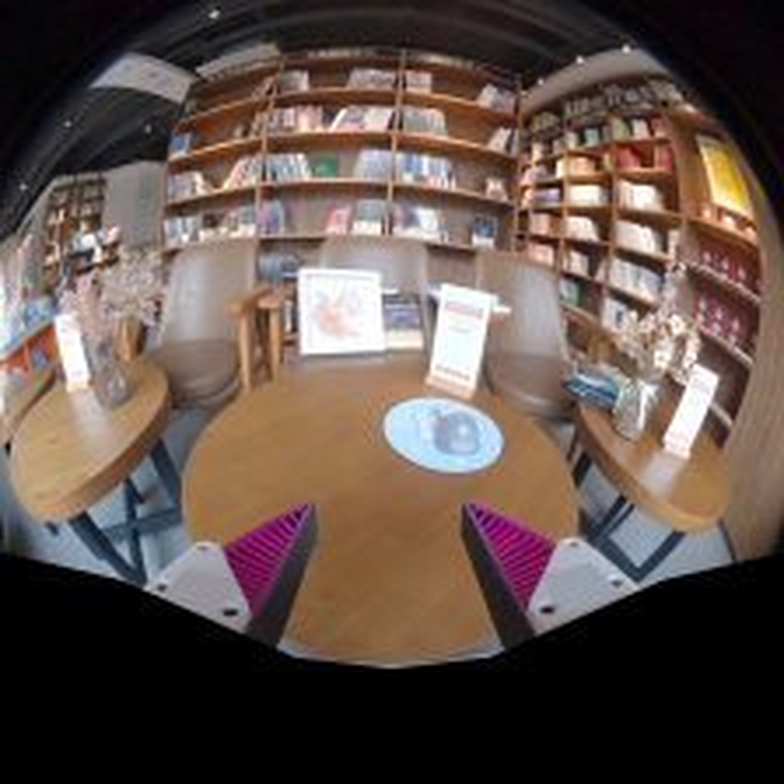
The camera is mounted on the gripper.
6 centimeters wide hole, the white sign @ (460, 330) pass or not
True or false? False.
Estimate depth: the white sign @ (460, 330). It's 586 millimeters away.
